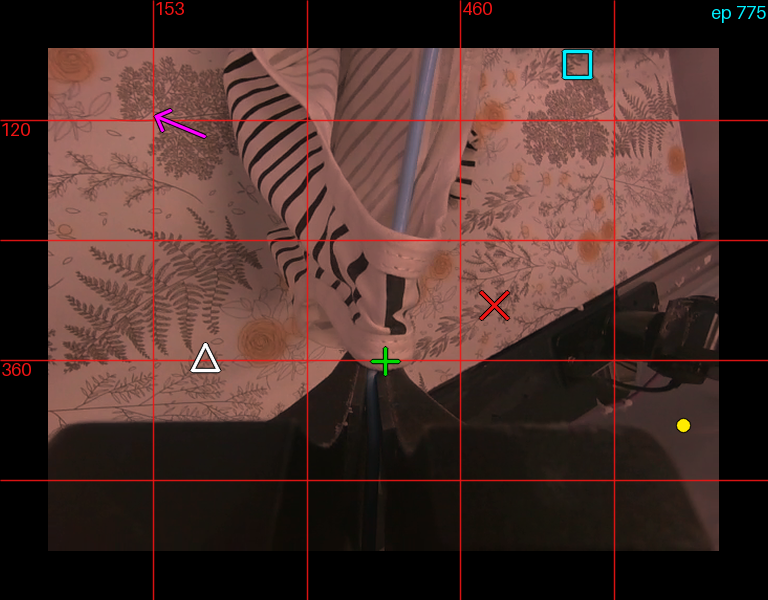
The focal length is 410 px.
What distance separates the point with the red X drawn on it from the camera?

I'd estimate 44.6 cm.

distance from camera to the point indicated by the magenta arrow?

It's roughly 30.1 cm from the lens.

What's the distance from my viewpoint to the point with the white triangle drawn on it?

32.5 cm, roughly.

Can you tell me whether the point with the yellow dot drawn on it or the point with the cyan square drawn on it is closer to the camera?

The point with the cyan square drawn on it, it seems.

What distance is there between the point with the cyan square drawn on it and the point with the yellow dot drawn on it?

Approximately 53.9 cm.

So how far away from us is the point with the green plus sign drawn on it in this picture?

11.6 cm, roughly.

